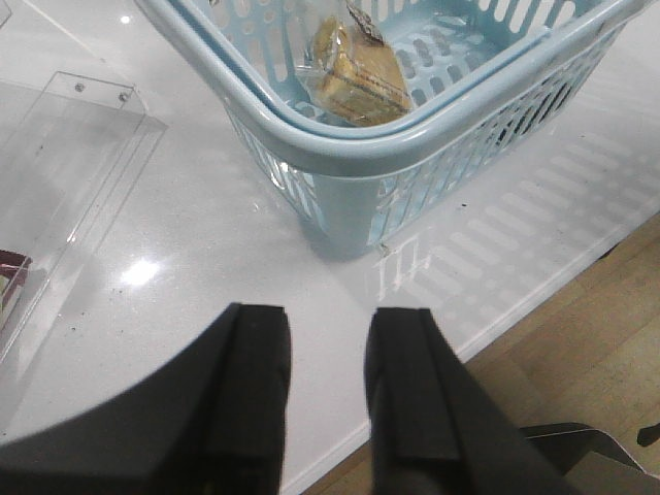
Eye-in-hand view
For the log: distance between pixel (342, 109) and pixel (135, 89)?
A) 0.214 metres
B) 0.118 metres
C) 0.065 metres
-> A
What distance is pixel (416, 440) from the camera at?
A) 0.150 metres
B) 0.035 metres
C) 0.017 metres
D) 0.072 metres
-> D
how far away is pixel (225, 407) from the camera in this shot
A) 0.046 metres
B) 0.137 metres
C) 0.080 metres
D) 0.236 metres
-> C
Estimate depth: pixel (573, 406).
A) 0.495 metres
B) 1.029 metres
C) 2.141 metres
D) 0.238 metres
-> B
Depth estimate for pixel (551, 110), please.
A) 0.567 metres
B) 0.403 metres
-> B
Which of the two, pixel (135, 89) or pixel (342, 109), is further from the camera?
A) pixel (135, 89)
B) pixel (342, 109)
-> A
depth from camera for pixel (25, 171)
A) 3.194 metres
B) 0.856 metres
C) 0.443 metres
D) 1.653 metres
-> C
